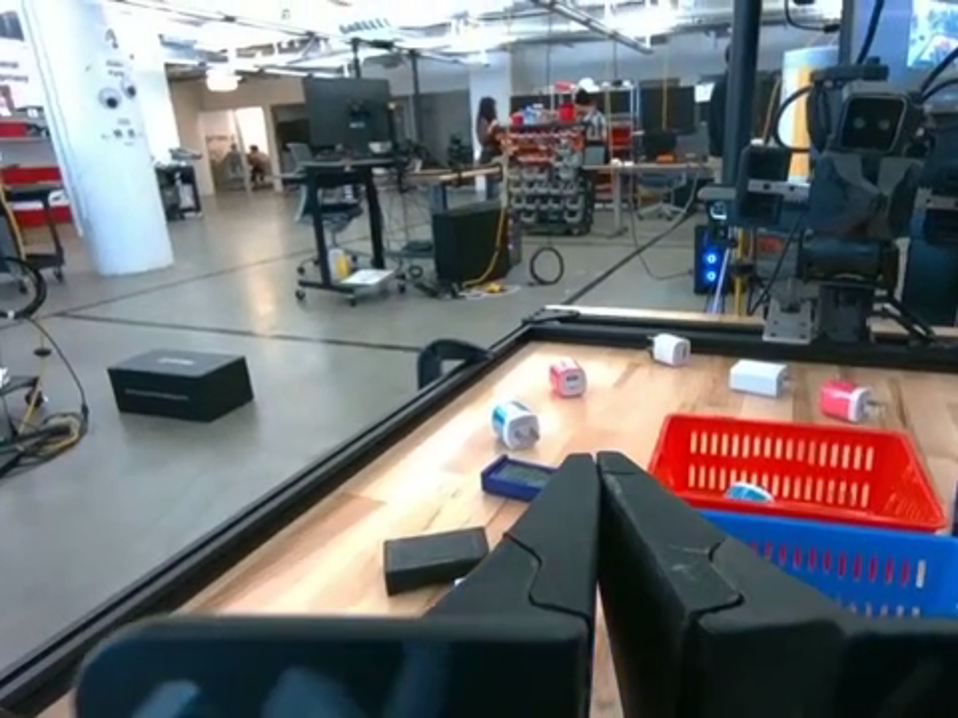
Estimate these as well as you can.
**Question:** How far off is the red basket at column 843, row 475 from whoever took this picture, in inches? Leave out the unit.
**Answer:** 17.0

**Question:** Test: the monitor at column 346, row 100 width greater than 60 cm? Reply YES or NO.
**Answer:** NO

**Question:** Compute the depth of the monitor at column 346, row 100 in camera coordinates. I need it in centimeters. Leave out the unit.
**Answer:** 362.4

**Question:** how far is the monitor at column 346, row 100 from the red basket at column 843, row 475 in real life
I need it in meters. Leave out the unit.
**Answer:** 3.779

